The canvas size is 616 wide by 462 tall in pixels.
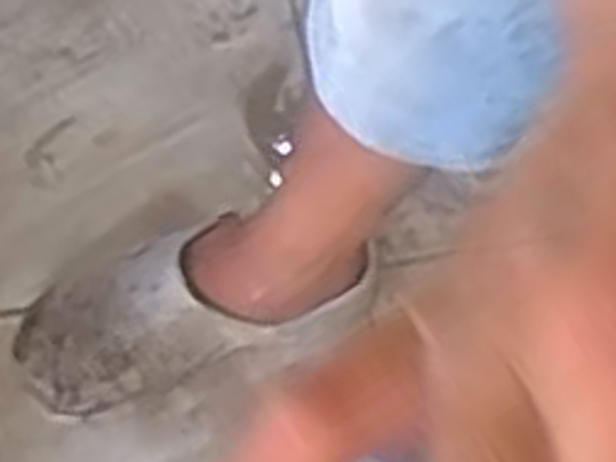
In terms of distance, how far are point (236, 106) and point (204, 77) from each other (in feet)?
0.125

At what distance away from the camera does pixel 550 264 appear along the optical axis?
224 millimetres

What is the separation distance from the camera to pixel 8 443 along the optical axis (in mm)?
1069

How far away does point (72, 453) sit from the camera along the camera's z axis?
42.27 inches

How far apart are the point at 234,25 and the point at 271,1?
1.54 inches

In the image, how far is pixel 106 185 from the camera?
46.12 inches

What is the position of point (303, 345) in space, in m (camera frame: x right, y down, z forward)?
(-0.004, 0.084, 1.105)

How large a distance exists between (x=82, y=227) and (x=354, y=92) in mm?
382

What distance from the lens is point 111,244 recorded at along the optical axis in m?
1.158

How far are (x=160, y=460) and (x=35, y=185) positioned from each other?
0.245m

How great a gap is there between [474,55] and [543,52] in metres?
0.034

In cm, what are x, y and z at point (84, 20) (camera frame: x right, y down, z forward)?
(-18.7, -17.6, 124.0)

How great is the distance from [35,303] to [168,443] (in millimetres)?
143

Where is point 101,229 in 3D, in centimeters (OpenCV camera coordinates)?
(-16.1, -0.2, 115.8)

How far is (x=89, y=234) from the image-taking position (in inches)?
45.37

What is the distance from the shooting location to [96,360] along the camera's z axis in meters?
1.043

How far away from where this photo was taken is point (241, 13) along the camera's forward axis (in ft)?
4.138

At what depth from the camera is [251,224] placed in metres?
1.050
